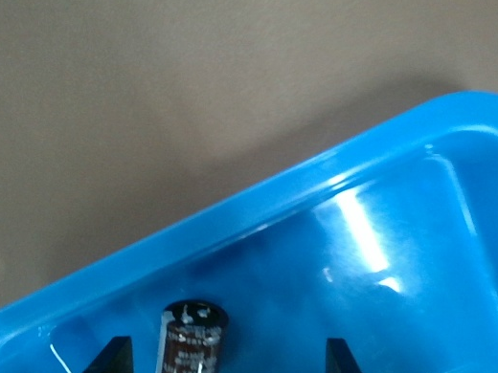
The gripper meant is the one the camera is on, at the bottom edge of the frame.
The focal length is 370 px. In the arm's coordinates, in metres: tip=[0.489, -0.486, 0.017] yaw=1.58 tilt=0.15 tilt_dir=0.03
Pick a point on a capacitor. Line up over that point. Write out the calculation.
Capacitor: at (190, 360)
Where the gripper would land: (231, 334)
Offset right in the picture ≈ -0.016 m
Offset up in the picture ≈ 0.004 m
Picture right, in the arm's axes = (cos(yaw), sin(yaw)) = (cos(1.58), sin(1.58)) = (-0.009, 1.000)
Picture up, in the arm's axes = (-sin(yaw), cos(yaw)) = (-1.000, -0.009)
Move = offset right × picture right + offset up × picture up = -0.016 × (-0.009, 1.000) + 0.004 × (-1.000, -0.009) = (-0.004, -0.016) m
Target = tip + move = (0.489, -0.486) + (-0.004, -0.016) = (0.485, -0.502) m
Length of the move = √((-0.004)² + (-0.016)²) = 0.016 m
Lined up before the move (within 0.02 m)? 0.016 < 0.02, so yes
